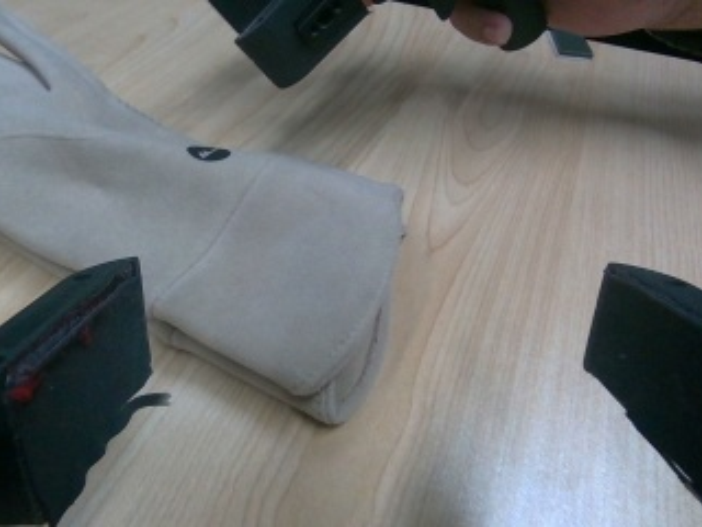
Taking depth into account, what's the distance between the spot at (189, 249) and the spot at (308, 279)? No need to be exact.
Around 4 cm
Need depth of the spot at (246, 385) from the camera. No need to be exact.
Around 14 cm
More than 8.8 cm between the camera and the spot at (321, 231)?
Yes
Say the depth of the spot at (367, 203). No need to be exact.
Around 16 cm
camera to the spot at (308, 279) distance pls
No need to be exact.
Around 15 cm
